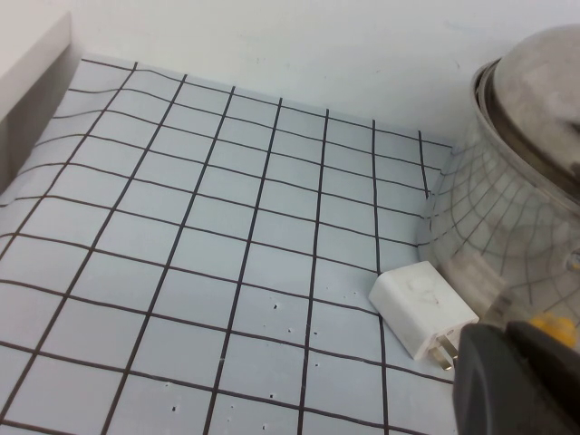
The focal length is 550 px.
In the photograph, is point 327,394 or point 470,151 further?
point 470,151

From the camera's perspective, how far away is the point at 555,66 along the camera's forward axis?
368 millimetres

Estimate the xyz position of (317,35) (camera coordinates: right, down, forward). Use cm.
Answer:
(3.0, -18.5, 53.7)

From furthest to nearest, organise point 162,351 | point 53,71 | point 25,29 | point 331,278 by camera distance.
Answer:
point 53,71 → point 25,29 → point 331,278 → point 162,351

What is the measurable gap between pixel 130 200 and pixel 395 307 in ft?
0.688

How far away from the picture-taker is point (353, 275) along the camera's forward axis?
0.404m

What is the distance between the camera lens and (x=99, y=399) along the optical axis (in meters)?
0.293

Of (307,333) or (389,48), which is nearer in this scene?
(307,333)

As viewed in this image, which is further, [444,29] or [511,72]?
[444,29]

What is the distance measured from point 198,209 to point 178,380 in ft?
0.489

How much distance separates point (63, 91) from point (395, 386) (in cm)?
45.5

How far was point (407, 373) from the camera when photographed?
348 millimetres

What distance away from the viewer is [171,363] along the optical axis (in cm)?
31.8

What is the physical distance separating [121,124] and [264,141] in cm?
12.8

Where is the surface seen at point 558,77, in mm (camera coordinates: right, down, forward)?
(177, -96, 359)

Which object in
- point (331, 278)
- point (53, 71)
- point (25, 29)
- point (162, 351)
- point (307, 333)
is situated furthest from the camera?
point (53, 71)

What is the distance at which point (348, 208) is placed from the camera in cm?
46.4

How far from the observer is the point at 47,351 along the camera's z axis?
1.007 ft

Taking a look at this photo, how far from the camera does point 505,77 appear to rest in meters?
0.376

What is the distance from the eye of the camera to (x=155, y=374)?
310 millimetres

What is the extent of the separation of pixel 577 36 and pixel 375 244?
20.7cm

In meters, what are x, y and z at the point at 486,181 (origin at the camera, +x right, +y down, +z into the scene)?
(0.128, -0.028, 0.354)

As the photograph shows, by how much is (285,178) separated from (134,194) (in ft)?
0.429
